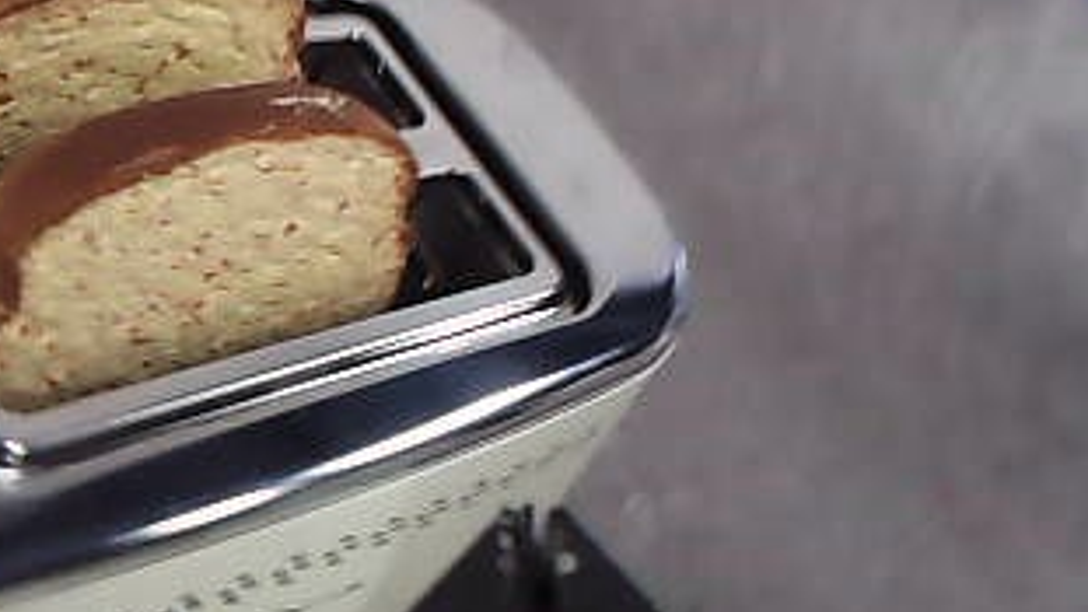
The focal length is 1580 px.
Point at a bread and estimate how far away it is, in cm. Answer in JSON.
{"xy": [176, 232], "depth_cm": 32.8}
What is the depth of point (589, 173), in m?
0.435
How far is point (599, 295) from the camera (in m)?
0.401
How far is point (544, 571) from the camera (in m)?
0.117
